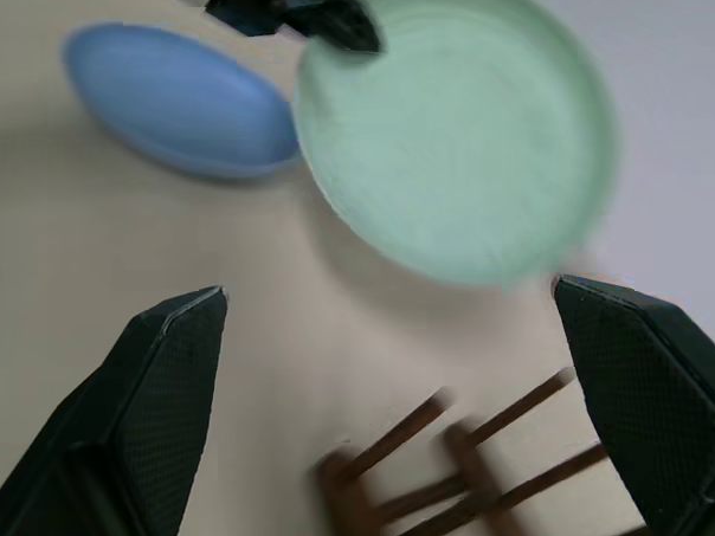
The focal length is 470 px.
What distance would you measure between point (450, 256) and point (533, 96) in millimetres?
129

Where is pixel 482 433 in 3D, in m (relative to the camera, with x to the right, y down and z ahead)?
(0.073, 0.097, 0.274)

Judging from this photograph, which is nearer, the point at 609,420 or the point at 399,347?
the point at 609,420

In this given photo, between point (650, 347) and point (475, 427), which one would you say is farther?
point (475, 427)

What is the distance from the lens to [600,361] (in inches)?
3.35

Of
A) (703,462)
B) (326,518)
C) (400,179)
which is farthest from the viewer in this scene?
(400,179)

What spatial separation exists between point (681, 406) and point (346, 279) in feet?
0.883

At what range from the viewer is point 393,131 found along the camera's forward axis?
0.306 meters

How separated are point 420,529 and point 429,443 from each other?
0.071 meters

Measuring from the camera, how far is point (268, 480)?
0.212m

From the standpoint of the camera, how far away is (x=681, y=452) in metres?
0.064

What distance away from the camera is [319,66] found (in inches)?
11.50

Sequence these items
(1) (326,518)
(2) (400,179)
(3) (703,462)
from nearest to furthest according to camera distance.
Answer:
1. (3) (703,462)
2. (1) (326,518)
3. (2) (400,179)

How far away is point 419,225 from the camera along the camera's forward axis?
295 millimetres

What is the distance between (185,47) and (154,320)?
1.422 feet

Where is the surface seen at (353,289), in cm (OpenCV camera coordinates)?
(-0.3, 1.5, 32.4)

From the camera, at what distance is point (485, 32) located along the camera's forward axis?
1.036 ft

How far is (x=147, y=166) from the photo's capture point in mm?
313

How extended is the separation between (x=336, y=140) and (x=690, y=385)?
0.261 m

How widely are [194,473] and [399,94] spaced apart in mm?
280

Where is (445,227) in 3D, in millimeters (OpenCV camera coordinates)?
(55, -25, 297)

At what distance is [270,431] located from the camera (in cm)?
22.8
